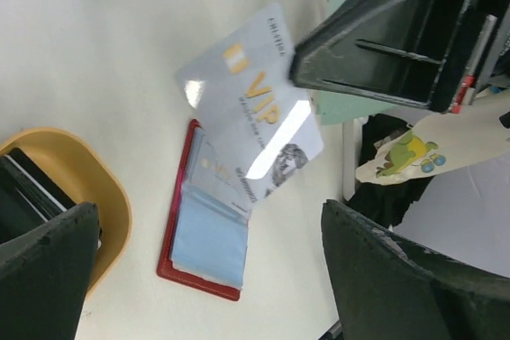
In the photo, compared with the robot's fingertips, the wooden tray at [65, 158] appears higher.
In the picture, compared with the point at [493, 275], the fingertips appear higher.
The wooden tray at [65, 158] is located 16.2cm from the end effector's fingertips.
